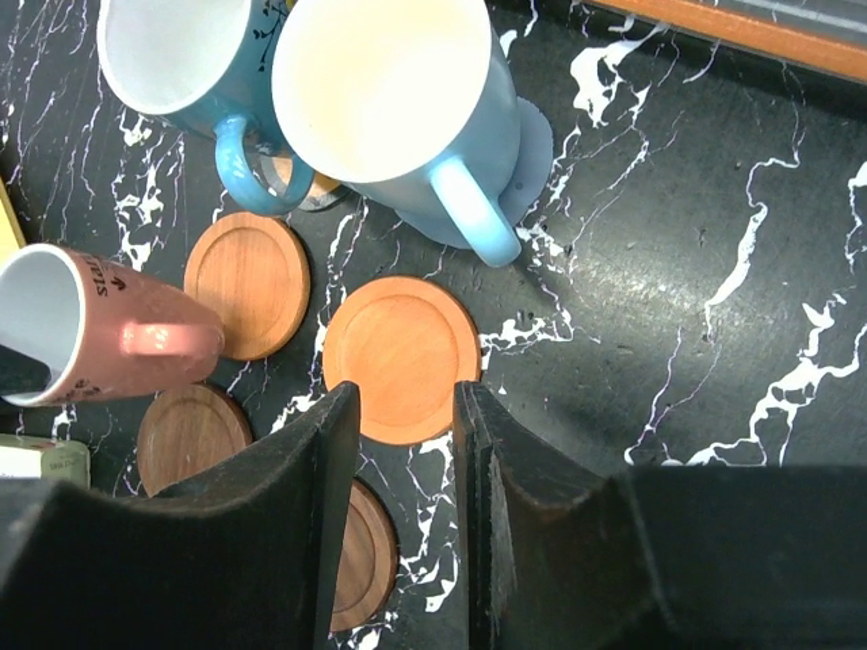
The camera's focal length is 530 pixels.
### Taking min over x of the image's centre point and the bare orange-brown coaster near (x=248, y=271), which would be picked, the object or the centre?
the object

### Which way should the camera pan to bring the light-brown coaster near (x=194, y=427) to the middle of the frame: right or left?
left

